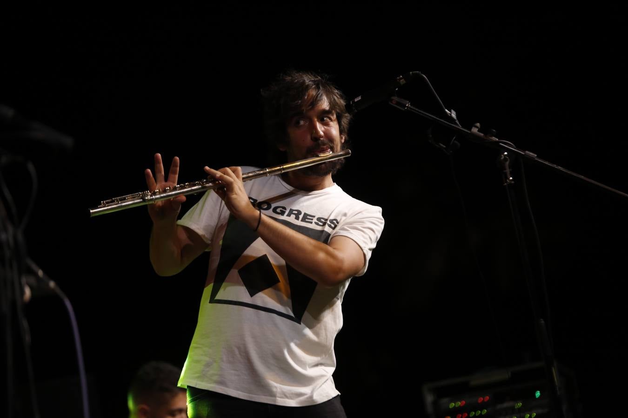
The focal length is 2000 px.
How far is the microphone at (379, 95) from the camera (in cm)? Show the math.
Edges: (346, 109), (420, 72)
Physical span across the view ~ 18.7 cm
Span in pixels = sqrt((420 - 346)**2 + (109 - 72)**2) = 83 px
Depth = focal length * physical span / span in pixels = 2000 * 18.7 / 83 = 450.6 cm
